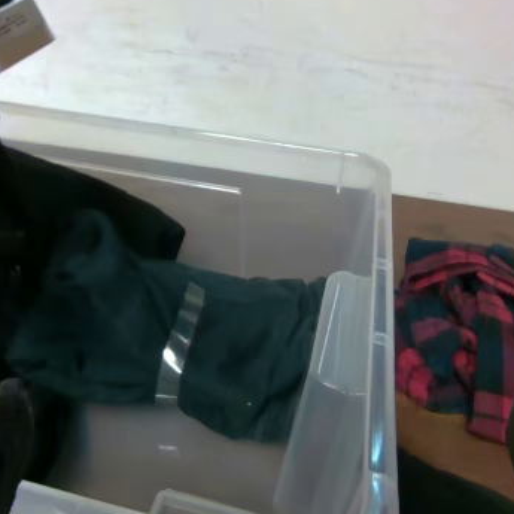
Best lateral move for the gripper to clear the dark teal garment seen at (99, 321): right.
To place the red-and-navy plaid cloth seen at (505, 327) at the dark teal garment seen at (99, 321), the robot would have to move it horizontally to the left in the image.
